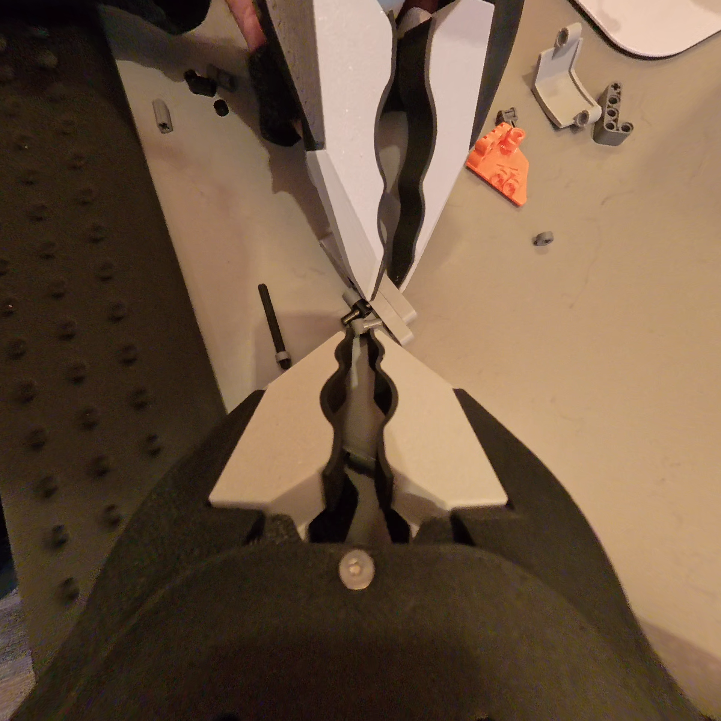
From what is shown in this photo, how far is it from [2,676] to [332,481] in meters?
1.883

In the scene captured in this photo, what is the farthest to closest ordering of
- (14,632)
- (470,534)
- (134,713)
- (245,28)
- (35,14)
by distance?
(14,632) → (35,14) → (245,28) → (470,534) → (134,713)

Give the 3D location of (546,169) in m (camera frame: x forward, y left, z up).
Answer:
(0.167, -0.103, 0.105)

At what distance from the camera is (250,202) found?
0.171m

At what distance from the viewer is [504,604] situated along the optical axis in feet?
0.150

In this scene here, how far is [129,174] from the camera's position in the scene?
6.41 inches

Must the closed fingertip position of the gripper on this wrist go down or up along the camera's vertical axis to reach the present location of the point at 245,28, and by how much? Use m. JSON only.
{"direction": "up", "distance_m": 0.114}

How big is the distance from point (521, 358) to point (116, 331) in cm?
19.5

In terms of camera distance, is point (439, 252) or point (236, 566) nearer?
point (236, 566)

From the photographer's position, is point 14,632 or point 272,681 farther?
point 14,632

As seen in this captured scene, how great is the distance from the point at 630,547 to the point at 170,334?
233 millimetres

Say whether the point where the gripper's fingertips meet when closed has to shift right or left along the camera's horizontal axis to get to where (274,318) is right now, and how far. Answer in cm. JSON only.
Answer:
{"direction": "left", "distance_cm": 4.5}

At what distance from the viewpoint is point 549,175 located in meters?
0.166

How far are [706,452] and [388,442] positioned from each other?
168mm

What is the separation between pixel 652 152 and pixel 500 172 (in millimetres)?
86

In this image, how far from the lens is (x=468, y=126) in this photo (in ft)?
0.388

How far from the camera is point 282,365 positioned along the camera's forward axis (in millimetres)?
150

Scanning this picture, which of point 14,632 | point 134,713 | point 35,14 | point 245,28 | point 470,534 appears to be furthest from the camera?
point 14,632

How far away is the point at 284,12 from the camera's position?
0.080 metres

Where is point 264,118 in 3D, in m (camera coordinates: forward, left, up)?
(0.157, 0.050, 0.125)

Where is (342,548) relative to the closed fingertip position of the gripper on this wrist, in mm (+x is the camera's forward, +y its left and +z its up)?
(-100, 4, -47)

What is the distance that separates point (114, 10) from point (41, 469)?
0.281 metres

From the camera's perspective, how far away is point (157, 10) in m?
0.161

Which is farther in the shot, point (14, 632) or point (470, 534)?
point (14, 632)

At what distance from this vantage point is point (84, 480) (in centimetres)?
13.0

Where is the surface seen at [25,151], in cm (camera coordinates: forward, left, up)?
(15.8, 17.5, 10.9)

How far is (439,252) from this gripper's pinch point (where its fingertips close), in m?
0.061
